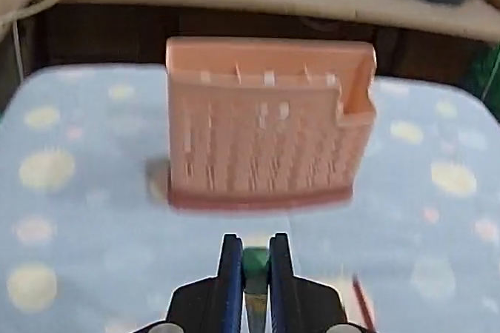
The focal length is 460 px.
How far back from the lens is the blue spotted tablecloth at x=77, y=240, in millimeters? 375 millimeters
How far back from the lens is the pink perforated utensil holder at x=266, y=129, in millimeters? 377 millimeters
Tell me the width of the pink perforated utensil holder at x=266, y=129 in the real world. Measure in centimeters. 18.0 centimeters
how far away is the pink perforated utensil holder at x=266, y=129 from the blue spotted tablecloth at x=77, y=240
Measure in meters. 0.194 meters
